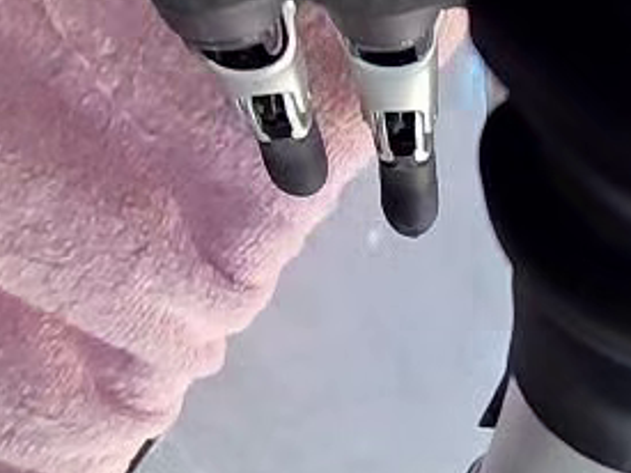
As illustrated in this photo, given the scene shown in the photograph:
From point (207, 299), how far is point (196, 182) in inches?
1.14

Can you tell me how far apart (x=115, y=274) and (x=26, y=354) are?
1.28 inches

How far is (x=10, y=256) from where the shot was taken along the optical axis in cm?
17.8

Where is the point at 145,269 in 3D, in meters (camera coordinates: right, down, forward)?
(-0.038, 0.009, 0.177)

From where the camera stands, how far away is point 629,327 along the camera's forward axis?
5.7 centimetres

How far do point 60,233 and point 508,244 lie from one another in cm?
12.9

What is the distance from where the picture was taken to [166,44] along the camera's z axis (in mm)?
157

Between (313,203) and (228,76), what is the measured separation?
0.136 feet

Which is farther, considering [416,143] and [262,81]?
[416,143]

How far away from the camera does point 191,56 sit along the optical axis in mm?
157

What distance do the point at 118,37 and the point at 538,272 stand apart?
0.390 feet

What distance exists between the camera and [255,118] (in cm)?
15.1

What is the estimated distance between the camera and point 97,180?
6.72 inches

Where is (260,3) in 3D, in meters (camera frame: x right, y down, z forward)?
(-0.006, -0.030, 0.102)

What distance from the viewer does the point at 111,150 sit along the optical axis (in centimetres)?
16.9

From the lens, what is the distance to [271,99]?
0.471ft

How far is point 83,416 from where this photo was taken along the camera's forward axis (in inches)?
7.64

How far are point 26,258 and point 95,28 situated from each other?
54 mm

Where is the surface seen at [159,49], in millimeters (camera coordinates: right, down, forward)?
(-30, -37, 158)
